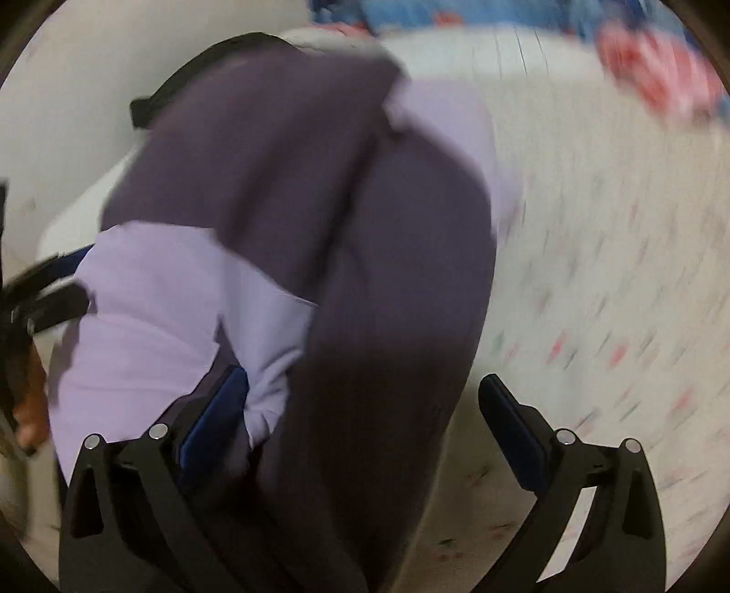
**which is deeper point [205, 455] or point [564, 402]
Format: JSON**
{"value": "point [564, 402]"}

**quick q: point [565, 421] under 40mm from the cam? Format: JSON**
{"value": false}

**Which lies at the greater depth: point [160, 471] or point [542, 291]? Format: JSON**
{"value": "point [542, 291]"}

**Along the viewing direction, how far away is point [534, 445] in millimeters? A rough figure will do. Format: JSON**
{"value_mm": 63}

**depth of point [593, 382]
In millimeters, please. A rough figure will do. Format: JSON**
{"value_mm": 102}

